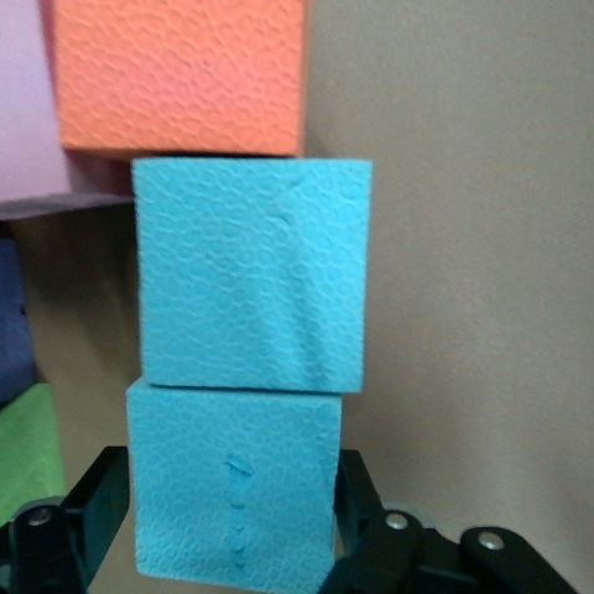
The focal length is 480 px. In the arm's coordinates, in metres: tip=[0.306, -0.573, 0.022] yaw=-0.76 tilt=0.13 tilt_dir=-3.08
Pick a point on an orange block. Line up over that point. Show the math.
Orange block: at (178, 74)
Spot straight below the gripper: (232, 483)
Offset right in the image ~ -0.005 m
Offset up in the image ~ 0.123 m
Image right, in the arm's axes = (cos(yaw), sin(yaw)) = (cos(-0.76), sin(-0.76)) = (0.725, -0.689)
Image up, in the arm's axes = (-sin(yaw), cos(yaw)) = (0.689, 0.725)
Move = offset right * image right + offset up * image up = -0.005 * (0.725, -0.689) + 0.123 * (0.689, 0.725) = (0.081, 0.093) m
Target = tip + move = (0.306, -0.573) + (0.081, 0.093) = (0.387, -0.480) m
Length of the move = sqrt(0.081**2 + 0.093**2) = 0.123 m
Lined up to begin with (within 0.02 m)? 0.123 >= 0.02, so no
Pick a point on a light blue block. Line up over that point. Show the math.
Light blue block: at (235, 496)
Spot straight below the gripper: (232, 483)
Offset right in the image ~ 0.005 m
Offset up in the image ~ 0.013 m (as if seen from straight overhead; perspective puts the point's pixel below the landing spot)
Image right, in the arm's axes = (cos(yaw), sin(yaw)) = (cos(-0.76), sin(-0.76)) = (0.725, -0.689)
Image up, in the arm's axes = (-sin(yaw), cos(yaw)) = (0.689, 0.725)
Move = offset right * image right + offset up * image up = 0.005 * (0.725, -0.689) + 0.013 * (0.689, 0.725) = (0.013, 0.006) m
Target = tip + move = (0.306, -0.573) + (0.013, 0.006) = (0.319, -0.567) m
Length of the move = sqrt(0.013**2 + 0.006**2) = 0.014 m
Lined up to begin with (within 0.02 m)? 0.014 < 0.02, so yes
